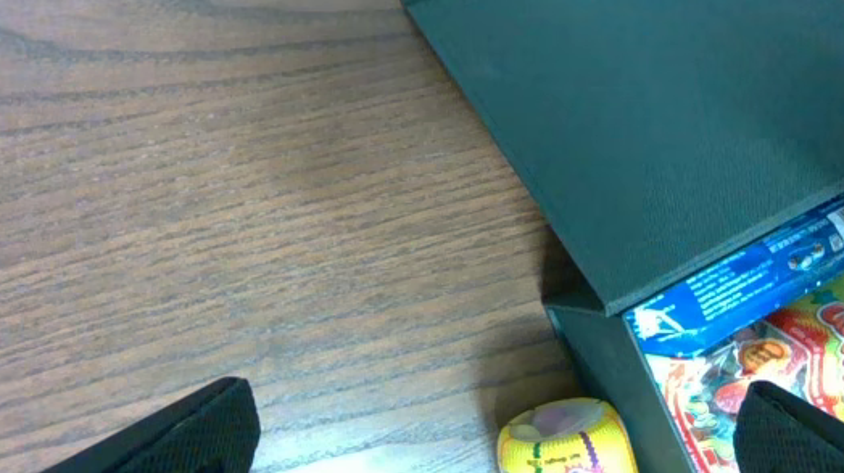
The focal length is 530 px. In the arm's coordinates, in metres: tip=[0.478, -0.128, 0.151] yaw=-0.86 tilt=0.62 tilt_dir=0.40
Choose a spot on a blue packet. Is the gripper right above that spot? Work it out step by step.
Blue packet: at (762, 277)
Spot straight below the gripper: (418, 336)
Gap right in the image ≈ 0.150 m
Gap up in the image ≈ 0.030 m
Image right, in the arm's axes = (cos(yaw), sin(yaw)) = (cos(-0.86), sin(-0.86)) = (0.652, -0.758)
Image up, in the arm's axes = (-sin(yaw), cos(yaw)) = (0.758, 0.652)
Move = gap right × image right + gap up × image up = 0.150 × (0.652, -0.758) + 0.030 × (0.758, 0.652) = (0.121, -0.094) m
Goal = tip + move = (0.478, -0.128) + (0.121, -0.094) = (0.599, -0.222) m
Distance to move = √(0.121² + (-0.094)²) = 0.153 m
Lined up (within 0.02 m)? 0.153 ≥ 0.02, so no
